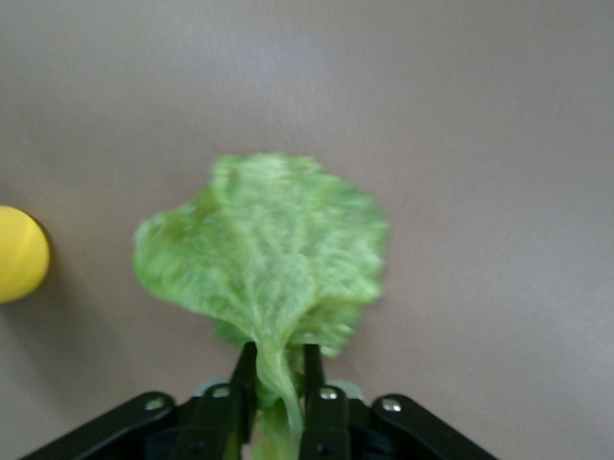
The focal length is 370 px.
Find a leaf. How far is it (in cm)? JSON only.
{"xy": [264, 253], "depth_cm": 13.5}
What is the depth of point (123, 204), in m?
0.177
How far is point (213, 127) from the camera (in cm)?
16.9
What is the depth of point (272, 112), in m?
0.164
